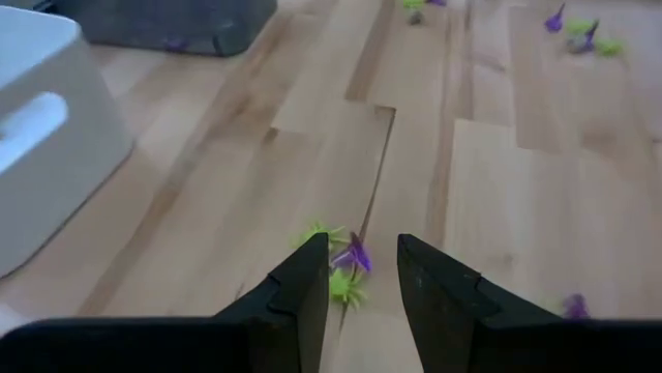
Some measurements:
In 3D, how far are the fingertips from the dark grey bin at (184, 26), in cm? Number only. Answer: 27.4
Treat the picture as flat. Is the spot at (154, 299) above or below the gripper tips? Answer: below
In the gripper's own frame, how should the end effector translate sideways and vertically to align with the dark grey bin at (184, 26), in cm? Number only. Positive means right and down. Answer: (-13.9, -8.9)
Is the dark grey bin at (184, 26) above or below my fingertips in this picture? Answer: above
